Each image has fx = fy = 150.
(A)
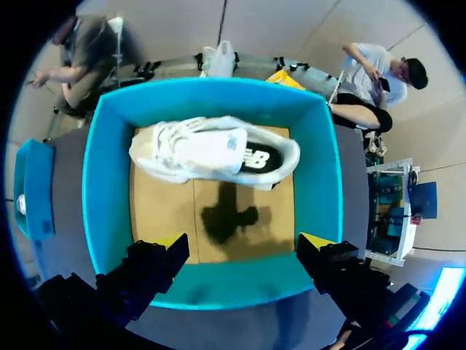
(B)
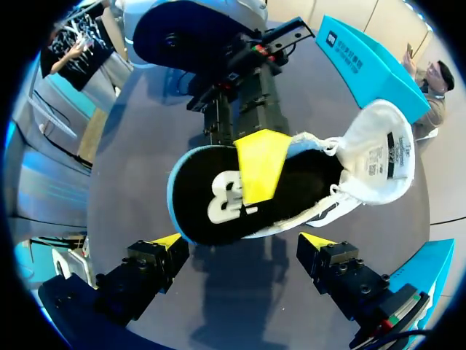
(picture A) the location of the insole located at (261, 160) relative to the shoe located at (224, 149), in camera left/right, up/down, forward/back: 5.6 cm right, 0.5 cm down and 7.1 cm forward
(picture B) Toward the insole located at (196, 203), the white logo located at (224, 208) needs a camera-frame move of 1.2 cm left, 0.4 cm up and 1.1 cm back.
